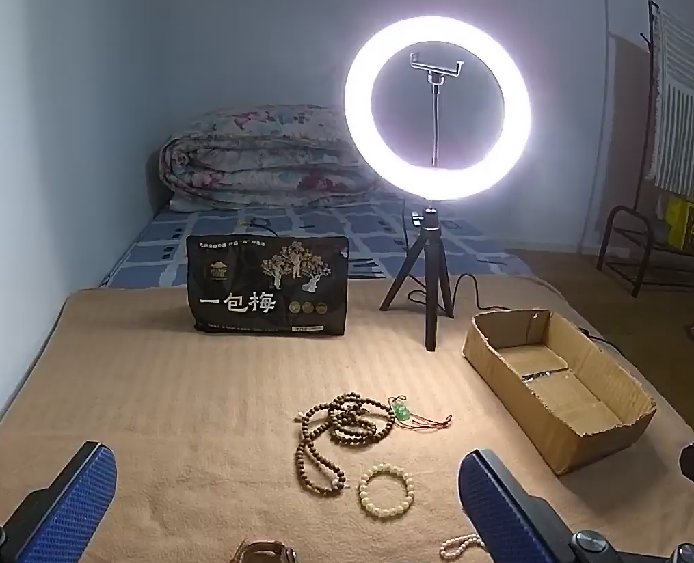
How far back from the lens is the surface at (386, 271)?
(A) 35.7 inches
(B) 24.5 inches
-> (A)
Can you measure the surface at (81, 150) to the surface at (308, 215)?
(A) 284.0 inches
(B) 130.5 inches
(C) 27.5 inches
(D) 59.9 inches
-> (C)
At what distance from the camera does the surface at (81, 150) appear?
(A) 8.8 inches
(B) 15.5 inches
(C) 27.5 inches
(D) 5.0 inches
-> (C)
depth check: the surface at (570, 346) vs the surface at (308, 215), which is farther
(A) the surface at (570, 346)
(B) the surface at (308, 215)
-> (B)
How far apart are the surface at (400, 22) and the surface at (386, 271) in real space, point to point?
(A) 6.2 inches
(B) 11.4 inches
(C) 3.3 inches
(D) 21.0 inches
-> (D)
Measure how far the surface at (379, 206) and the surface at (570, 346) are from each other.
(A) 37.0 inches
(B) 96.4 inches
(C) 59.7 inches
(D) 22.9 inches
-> (A)
